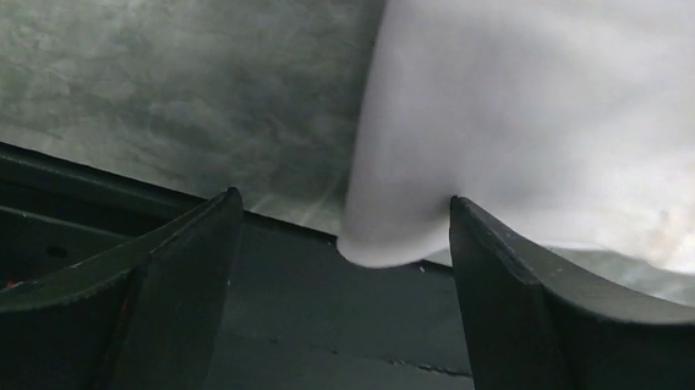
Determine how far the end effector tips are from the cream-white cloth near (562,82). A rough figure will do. 3 in.
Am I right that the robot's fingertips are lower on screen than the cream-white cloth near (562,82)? Yes.
